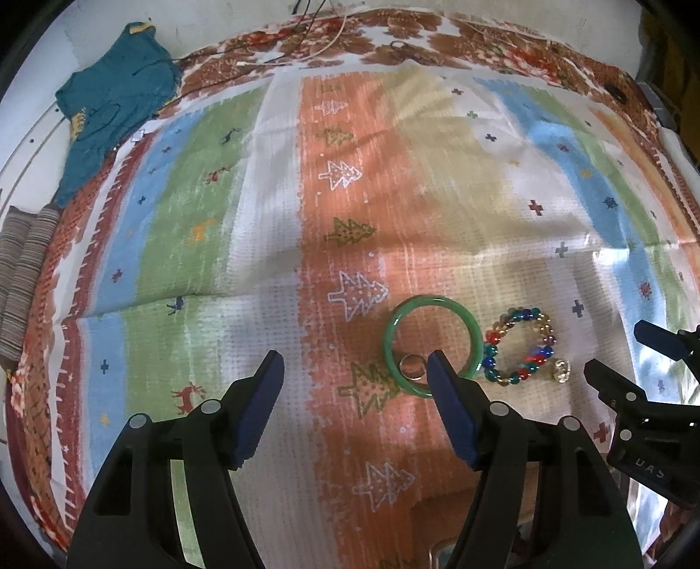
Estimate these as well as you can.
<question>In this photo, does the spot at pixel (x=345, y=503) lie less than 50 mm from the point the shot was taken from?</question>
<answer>no</answer>
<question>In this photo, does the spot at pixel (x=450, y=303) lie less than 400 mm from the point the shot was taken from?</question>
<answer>yes</answer>
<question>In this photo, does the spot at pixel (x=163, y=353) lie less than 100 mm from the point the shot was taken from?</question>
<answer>no</answer>
